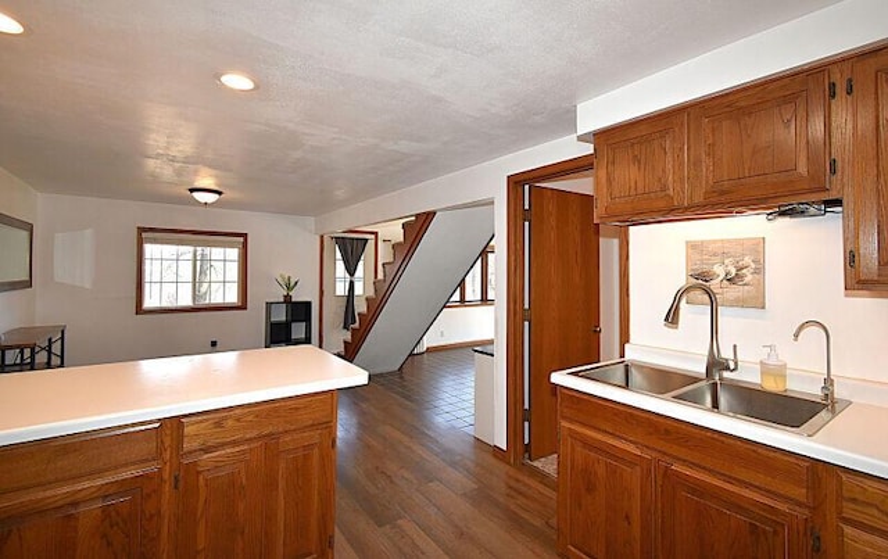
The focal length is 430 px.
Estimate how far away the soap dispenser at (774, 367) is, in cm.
181.5
